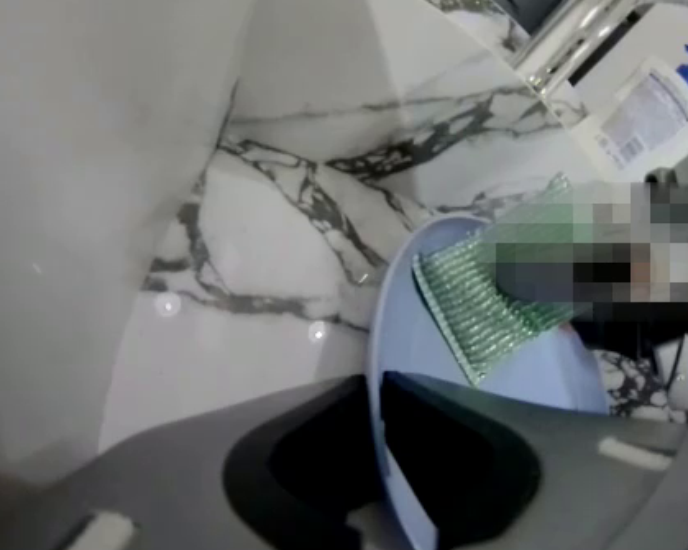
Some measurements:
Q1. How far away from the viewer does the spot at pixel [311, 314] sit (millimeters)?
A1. Somewhere near 123 millimeters.

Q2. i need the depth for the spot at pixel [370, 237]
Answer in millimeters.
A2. 166 millimeters or so.

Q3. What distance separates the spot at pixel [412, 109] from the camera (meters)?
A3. Roughly 0.139 meters from the viewpoint.

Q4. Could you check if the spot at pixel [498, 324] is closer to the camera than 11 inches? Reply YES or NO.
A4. YES

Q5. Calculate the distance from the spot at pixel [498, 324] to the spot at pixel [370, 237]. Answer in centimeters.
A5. Around 10.5 centimeters.

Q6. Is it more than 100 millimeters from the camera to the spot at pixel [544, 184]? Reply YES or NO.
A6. YES

